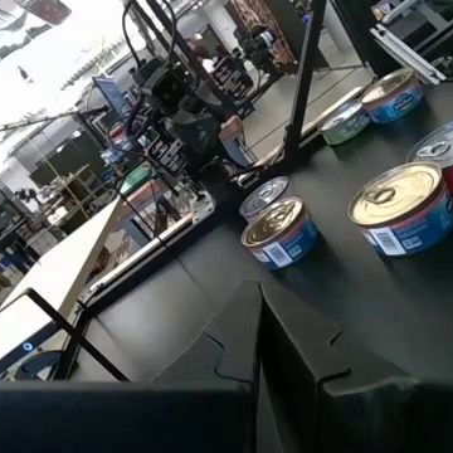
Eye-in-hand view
From the wrist camera, does the gold lid at (400, 189) show up left or right of the gripper?
Answer: Right.
What's the camera depth reading for the gold lid at (400, 189)? A rough figure will do.
Answer: Approximately 36 cm.
